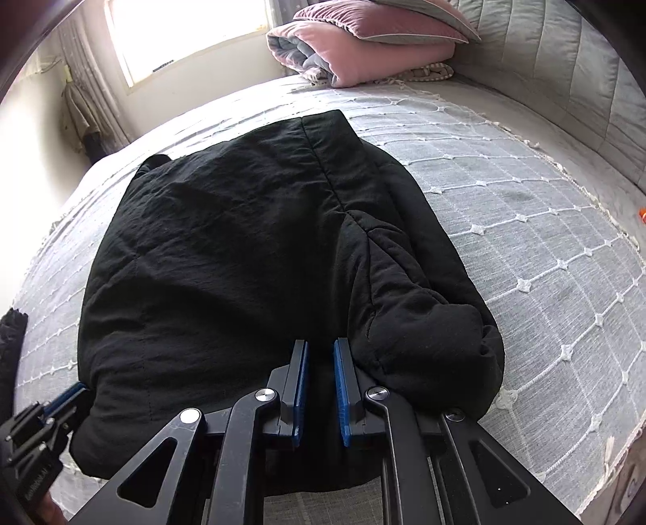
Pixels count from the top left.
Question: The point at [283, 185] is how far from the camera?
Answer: 16.2 centimetres.

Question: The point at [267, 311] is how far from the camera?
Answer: 13.7 centimetres.

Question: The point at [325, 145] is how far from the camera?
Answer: 17.5 centimetres.

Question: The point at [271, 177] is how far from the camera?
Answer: 16.8 centimetres.

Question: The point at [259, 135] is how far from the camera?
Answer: 19.4 centimetres.

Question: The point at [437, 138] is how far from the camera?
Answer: 32.0 centimetres.

